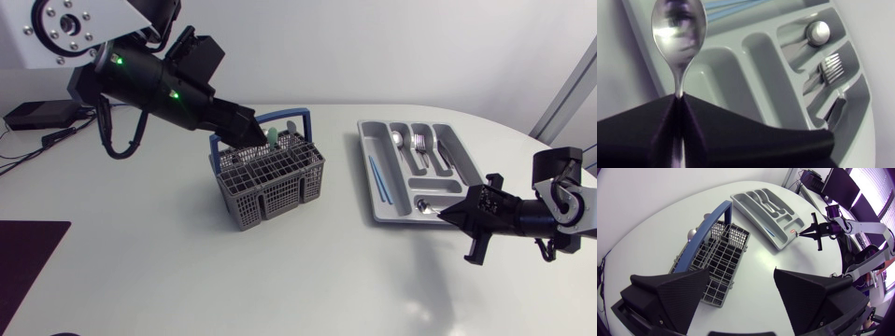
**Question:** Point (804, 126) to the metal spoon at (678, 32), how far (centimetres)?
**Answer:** Around 16.6 centimetres.

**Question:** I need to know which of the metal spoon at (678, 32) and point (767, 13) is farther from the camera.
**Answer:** Point (767, 13).

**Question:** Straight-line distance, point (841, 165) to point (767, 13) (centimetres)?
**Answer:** Around 22.9 centimetres.

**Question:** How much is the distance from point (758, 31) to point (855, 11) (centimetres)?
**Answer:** Around 48.7 centimetres.

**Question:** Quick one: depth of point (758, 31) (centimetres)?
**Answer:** Around 20.0 centimetres.

